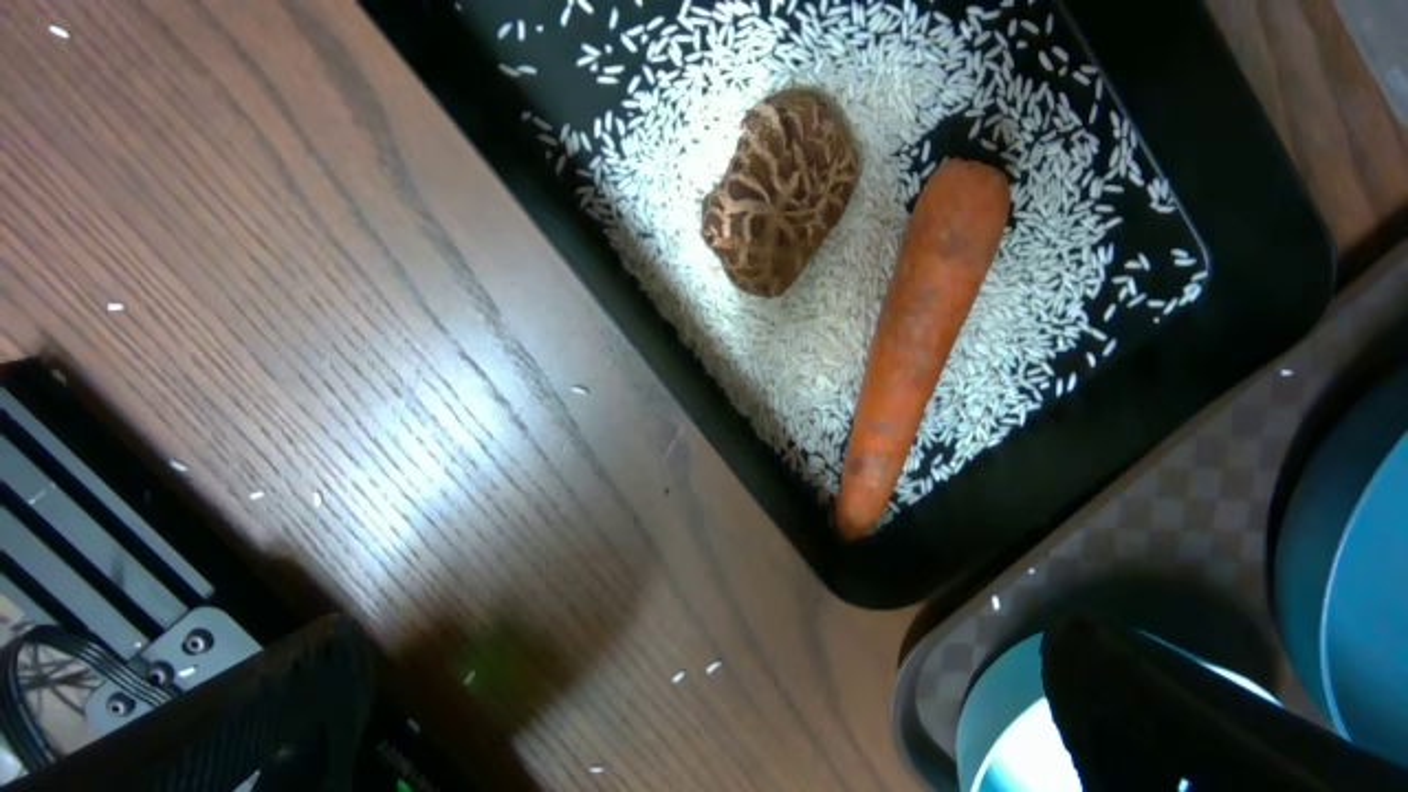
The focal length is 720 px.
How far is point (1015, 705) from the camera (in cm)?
24.6
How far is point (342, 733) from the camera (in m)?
0.088
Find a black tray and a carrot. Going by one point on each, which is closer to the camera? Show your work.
Black tray: pixel (960, 535), depth ≈ 24.9 cm
Carrot: pixel (964, 199), depth ≈ 21.5 cm
Comparison: 21.5 < 24.9
Closer to the camera: carrot
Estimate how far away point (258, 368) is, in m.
0.255
